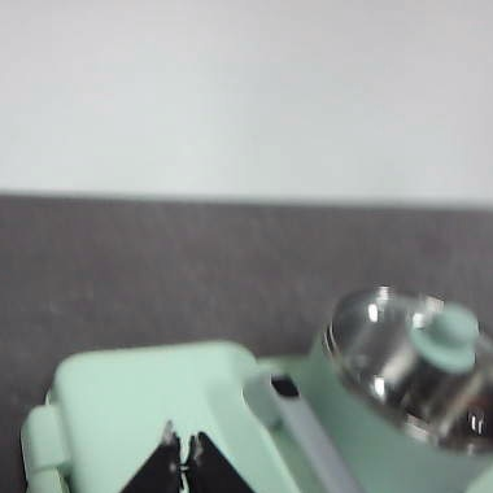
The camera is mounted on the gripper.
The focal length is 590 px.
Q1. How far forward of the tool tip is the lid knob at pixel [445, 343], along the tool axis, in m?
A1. roughly 0.274 m

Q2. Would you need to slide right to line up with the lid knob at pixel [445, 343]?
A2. yep

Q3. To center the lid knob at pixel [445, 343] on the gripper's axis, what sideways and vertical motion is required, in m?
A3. 0.180 m to the right; 0.094 m down

